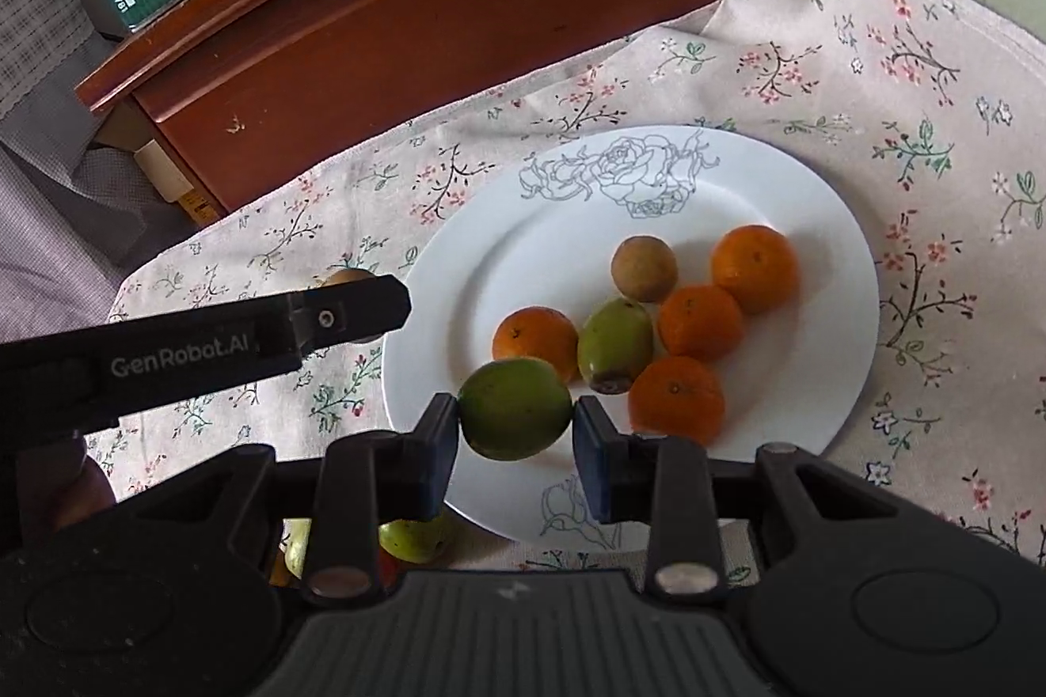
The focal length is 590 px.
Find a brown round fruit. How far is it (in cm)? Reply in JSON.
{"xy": [645, 269], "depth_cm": 21.7}
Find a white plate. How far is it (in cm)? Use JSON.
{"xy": [822, 214], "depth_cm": 21.4}
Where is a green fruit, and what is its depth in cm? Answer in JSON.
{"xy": [515, 409], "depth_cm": 13.4}
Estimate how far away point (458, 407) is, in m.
0.137
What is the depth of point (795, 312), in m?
0.198
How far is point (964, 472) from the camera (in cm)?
13.8
